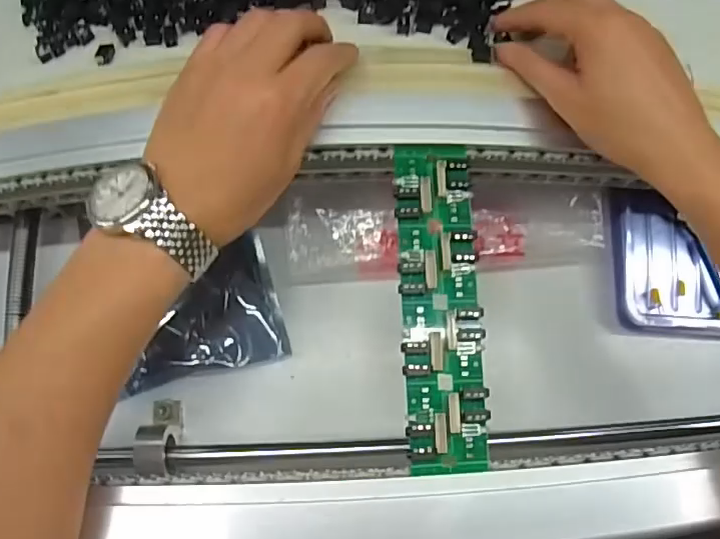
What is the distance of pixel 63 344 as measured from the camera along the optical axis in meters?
0.262

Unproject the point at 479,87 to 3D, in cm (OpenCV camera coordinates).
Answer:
(7.0, -11.3, 36.1)

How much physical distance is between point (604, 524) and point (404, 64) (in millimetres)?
287

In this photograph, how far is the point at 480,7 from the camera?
0.360m

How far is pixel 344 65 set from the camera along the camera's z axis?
32.7cm

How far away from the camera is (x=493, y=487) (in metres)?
0.297

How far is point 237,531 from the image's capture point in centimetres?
28.7

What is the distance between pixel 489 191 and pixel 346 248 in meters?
0.111

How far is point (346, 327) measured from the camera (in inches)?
16.98

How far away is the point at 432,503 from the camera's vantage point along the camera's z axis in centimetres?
29.2

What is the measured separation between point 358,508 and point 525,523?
0.087 m

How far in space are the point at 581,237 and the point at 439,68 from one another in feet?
0.561

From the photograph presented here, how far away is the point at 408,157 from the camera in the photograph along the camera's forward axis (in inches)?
13.95

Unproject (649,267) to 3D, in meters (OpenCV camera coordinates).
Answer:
(0.214, -0.007, 0.425)

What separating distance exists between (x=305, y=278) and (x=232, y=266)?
0.174ft

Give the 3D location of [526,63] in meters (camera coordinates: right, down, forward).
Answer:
(0.093, -0.123, 0.337)

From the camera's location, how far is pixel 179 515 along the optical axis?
0.287 meters
